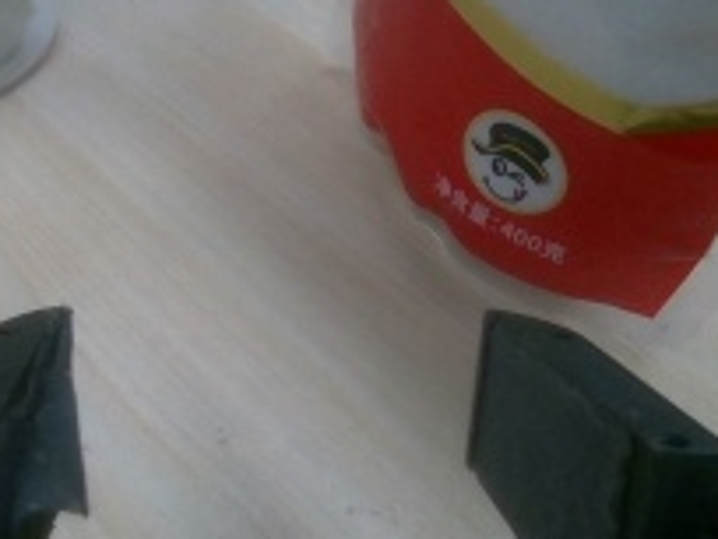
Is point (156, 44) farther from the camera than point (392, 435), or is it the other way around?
Point (156, 44).
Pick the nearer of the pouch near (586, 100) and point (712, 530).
Point (712, 530).
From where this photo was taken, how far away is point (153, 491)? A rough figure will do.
Roughly 14 cm.
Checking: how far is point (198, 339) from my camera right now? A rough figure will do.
Roughly 17 cm.
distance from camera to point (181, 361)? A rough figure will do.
Roughly 16 cm.
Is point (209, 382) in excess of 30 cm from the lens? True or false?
False.
